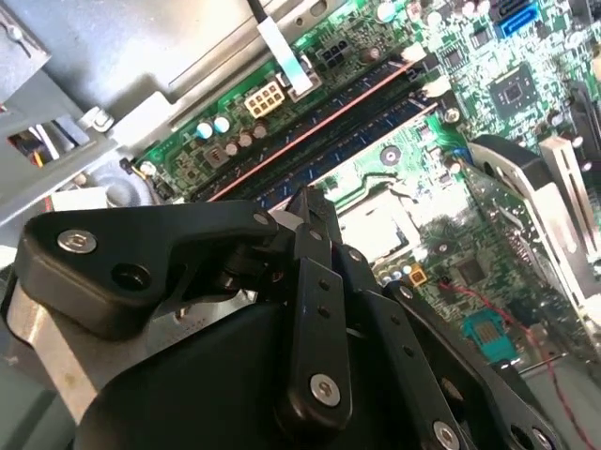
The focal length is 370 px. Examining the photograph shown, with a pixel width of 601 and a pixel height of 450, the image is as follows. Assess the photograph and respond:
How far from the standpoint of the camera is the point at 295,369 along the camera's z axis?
0.064 meters

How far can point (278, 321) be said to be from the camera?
0.271 feet

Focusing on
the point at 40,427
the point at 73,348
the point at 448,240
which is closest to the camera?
the point at 73,348

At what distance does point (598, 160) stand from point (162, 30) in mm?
252

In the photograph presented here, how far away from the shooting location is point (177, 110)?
20.6 centimetres

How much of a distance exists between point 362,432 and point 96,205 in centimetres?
18.4

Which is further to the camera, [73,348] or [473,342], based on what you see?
[473,342]

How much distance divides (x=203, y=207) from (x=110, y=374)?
49mm

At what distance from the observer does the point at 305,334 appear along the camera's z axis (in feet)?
0.237

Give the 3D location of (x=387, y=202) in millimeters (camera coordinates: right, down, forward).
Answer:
(53, -13, 224)

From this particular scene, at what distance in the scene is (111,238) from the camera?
0.241 ft

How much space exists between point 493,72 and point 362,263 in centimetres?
14.3

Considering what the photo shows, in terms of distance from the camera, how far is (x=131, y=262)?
7.1cm

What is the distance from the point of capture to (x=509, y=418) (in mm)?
80

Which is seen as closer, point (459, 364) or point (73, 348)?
point (73, 348)

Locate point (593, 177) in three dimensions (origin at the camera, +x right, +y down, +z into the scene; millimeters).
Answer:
(173, -28, 217)

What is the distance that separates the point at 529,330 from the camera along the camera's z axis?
0.250 meters

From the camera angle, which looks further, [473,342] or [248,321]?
[473,342]

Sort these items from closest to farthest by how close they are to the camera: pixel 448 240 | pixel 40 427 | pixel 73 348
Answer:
pixel 73 348 → pixel 40 427 → pixel 448 240

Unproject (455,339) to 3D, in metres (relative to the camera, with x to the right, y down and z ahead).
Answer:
(0.044, 0.032, 0.103)

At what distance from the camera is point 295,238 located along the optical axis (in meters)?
0.111

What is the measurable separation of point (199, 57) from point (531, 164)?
0.561 feet

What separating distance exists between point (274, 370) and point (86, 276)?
3.7cm
